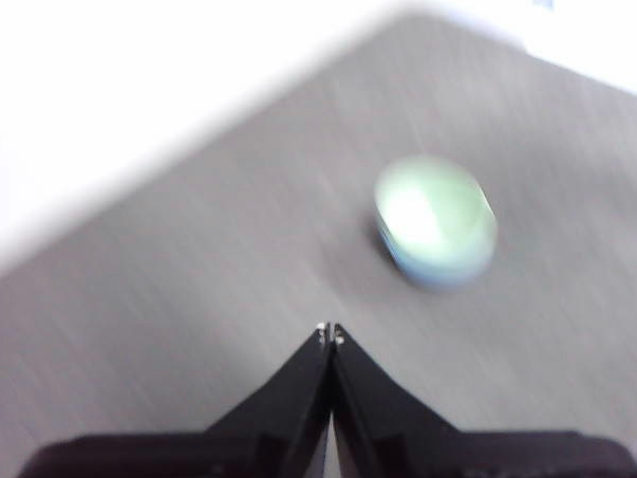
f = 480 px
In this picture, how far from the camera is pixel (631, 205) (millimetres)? 697
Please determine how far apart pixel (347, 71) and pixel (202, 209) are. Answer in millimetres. 427
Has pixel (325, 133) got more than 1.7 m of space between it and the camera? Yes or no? no
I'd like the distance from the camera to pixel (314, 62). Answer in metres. 0.991
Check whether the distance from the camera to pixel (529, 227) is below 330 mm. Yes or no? no
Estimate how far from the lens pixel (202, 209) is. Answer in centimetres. 76.6
